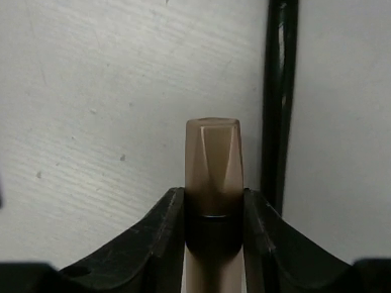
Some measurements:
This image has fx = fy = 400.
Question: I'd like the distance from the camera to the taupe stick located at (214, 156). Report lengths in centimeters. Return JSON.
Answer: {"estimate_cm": 13.5}

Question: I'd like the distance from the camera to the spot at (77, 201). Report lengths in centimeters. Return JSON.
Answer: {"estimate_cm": 19.0}

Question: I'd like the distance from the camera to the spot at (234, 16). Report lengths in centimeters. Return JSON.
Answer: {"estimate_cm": 18.1}

